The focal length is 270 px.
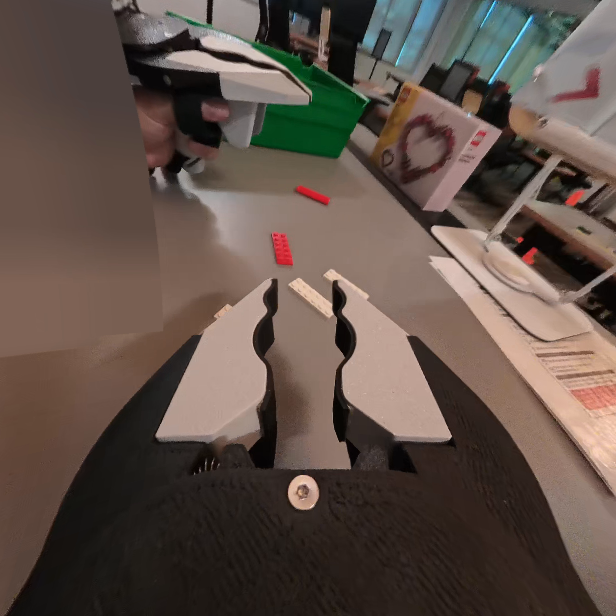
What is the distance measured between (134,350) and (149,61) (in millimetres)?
193

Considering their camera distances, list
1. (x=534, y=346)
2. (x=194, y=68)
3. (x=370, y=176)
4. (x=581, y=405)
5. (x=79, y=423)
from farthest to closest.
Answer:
1. (x=370, y=176)
2. (x=534, y=346)
3. (x=581, y=405)
4. (x=194, y=68)
5. (x=79, y=423)

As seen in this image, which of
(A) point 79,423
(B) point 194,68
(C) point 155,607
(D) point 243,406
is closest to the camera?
(C) point 155,607

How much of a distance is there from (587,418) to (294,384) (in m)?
0.281

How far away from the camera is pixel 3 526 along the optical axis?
0.343ft

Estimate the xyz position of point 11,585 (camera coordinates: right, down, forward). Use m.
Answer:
(-0.107, 0.100, 0.097)

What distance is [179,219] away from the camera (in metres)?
0.257

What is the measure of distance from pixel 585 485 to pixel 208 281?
0.329 metres

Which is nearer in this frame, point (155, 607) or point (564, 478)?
point (155, 607)

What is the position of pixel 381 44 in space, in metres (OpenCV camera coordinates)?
(0.977, -3.506, 3.571)

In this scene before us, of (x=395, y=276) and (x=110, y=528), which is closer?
(x=110, y=528)

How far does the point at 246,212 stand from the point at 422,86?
15.121 ft

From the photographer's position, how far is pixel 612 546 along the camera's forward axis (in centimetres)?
18.0

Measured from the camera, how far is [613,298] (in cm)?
123.2

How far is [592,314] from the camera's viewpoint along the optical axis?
1.903 metres

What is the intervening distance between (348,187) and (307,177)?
2.91 inches

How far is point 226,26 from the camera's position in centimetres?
415.4

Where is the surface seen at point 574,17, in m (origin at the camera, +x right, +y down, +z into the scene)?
(4.585, -5.009, 4.646)

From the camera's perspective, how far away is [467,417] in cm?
6.8

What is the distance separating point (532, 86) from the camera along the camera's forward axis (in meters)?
0.352

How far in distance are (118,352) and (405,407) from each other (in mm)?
165

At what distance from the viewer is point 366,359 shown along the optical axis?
3.35 inches

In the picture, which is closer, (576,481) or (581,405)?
(576,481)
